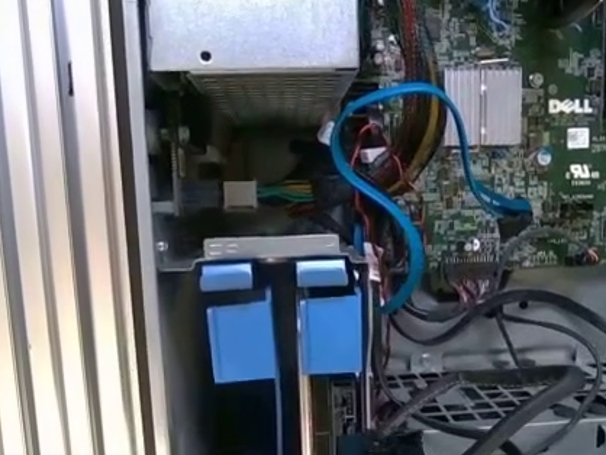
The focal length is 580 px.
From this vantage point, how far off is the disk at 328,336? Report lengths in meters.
0.189
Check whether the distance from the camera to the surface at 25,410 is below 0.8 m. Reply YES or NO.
YES
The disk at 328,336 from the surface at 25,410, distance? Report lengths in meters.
0.234
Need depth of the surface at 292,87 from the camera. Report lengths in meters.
0.204
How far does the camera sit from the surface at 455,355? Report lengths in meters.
0.344
